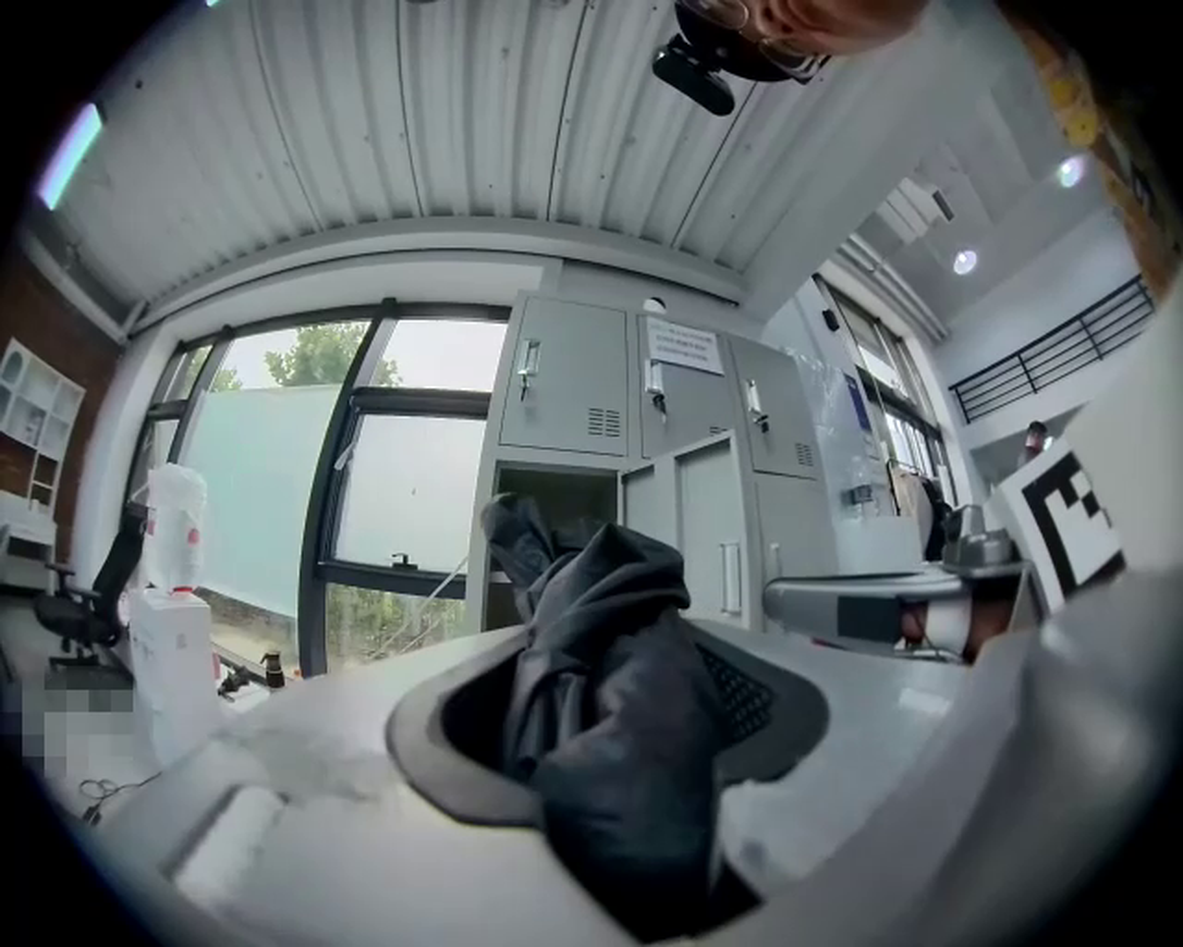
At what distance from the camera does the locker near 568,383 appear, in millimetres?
576 millimetres
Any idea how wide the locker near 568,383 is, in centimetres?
25.0 centimetres
